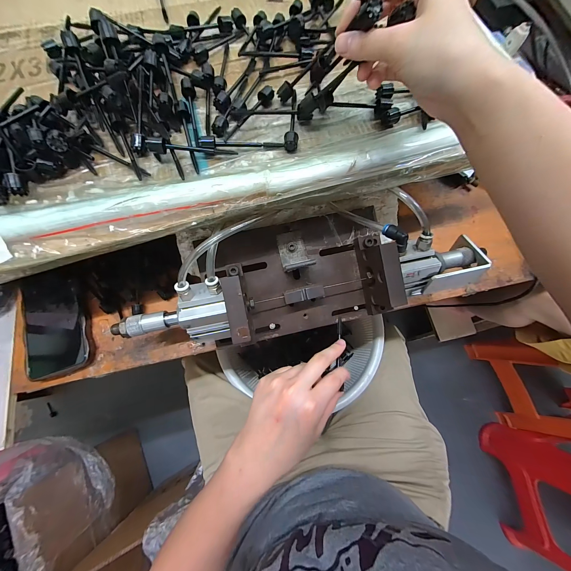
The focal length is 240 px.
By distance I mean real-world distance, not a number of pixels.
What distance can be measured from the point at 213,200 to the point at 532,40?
0.720 m

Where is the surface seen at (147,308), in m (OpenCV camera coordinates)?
(-0.198, 0.033, 0.347)

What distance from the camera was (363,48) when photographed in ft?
0.653

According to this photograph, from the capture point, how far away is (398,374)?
1.644 feet

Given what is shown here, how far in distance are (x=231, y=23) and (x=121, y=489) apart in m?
1.200

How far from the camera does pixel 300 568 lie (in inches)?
8.46

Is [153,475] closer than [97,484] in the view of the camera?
No

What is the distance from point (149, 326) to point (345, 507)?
0.321 metres

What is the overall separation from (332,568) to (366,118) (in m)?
0.450

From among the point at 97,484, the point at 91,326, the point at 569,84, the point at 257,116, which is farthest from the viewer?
the point at 97,484

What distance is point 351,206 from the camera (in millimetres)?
339

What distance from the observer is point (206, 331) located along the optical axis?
27.7cm

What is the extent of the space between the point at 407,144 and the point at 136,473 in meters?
1.193

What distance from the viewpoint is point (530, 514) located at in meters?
0.802

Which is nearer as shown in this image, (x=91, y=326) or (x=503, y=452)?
(x=91, y=326)

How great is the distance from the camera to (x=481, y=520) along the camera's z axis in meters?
0.931

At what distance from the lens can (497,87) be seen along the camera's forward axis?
159mm

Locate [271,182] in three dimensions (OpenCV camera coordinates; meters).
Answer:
(-0.014, -0.099, 0.233)

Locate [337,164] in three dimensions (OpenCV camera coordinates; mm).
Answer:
(51, -120, 241)

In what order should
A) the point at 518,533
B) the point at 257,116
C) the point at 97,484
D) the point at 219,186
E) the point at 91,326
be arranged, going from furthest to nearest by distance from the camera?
the point at 518,533, the point at 97,484, the point at 91,326, the point at 257,116, the point at 219,186

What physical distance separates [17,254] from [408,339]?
1201 mm

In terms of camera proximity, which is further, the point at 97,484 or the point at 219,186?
the point at 97,484

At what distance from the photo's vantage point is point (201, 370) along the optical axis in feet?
1.663
